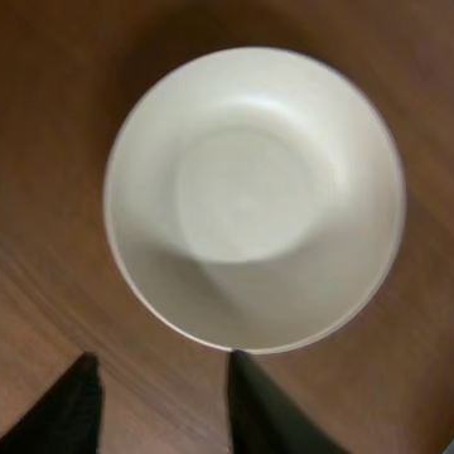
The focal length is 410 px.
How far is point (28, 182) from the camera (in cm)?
30.2
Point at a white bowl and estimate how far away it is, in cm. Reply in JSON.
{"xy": [255, 182], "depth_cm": 31.9}
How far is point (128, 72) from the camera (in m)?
0.310
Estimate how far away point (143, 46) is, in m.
0.311
